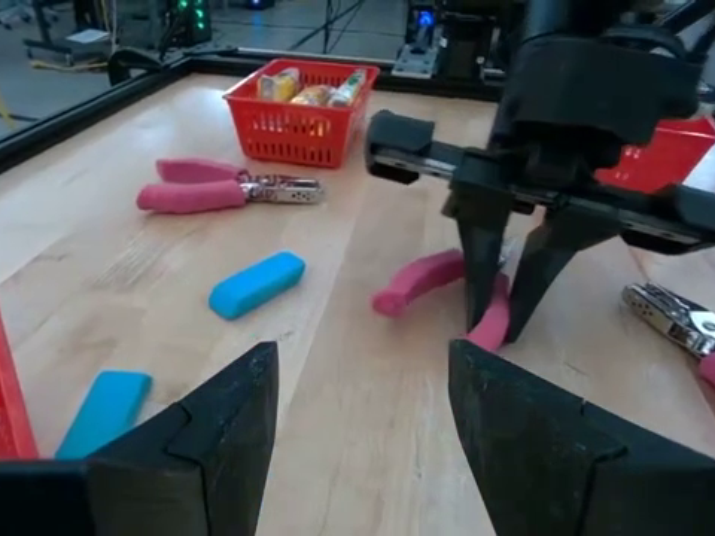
Could you estimate how far the spot at 151,329 is from the camera, in inches?
9.5

what depth is the spot at 11,200 at
I need it in inches.
13.3

How much more depth does the spot at 598,325 have than the spot at 548,52, in inches?
2.7

what's the gap in depth from the spot at 125,425 to the spot at 148,142
I need it in inches.
10.0

At what distance from the camera does the spot at 61,54 appear, in inches?
131.2

